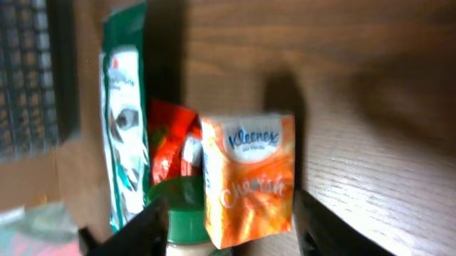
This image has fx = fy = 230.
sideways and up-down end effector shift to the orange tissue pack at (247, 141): Right: 1.2cm, then up: 1.2cm.
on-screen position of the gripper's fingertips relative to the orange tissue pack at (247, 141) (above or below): Below.
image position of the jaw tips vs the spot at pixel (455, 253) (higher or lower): Higher.
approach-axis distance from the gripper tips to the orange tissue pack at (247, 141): 3.9cm.
